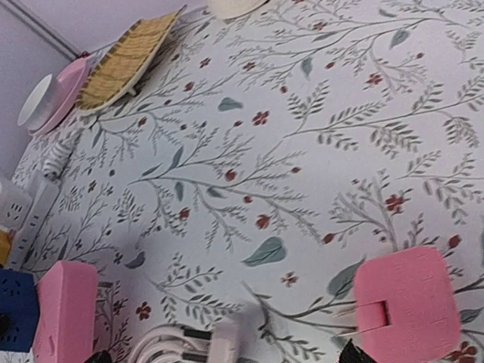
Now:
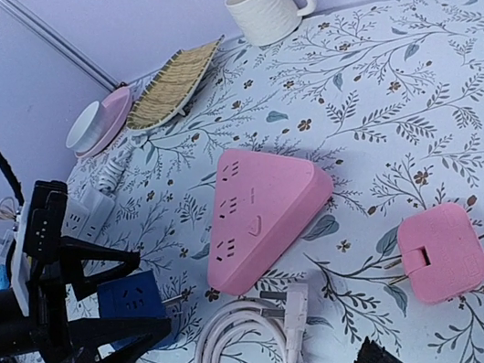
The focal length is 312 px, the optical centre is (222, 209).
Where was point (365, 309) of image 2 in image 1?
[306, 360]
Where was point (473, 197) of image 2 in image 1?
[456, 238]
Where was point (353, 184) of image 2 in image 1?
[310, 201]
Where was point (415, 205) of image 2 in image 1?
[382, 239]
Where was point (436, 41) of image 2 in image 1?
[430, 30]
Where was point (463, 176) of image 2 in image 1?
[448, 207]
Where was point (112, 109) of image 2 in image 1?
[66, 83]
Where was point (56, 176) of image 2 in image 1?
[9, 153]
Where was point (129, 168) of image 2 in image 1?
[76, 151]
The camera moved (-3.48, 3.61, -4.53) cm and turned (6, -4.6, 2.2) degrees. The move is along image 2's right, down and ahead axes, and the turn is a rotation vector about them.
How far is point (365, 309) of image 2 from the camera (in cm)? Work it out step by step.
In image 1: (306, 360)
Lens distortion: too large to triangulate
Estimated depth ≈ 20.4 cm
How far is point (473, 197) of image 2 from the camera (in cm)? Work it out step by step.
In image 1: (456, 238)
Lens distortion: too large to triangulate
Estimated depth ≈ 18.3 cm
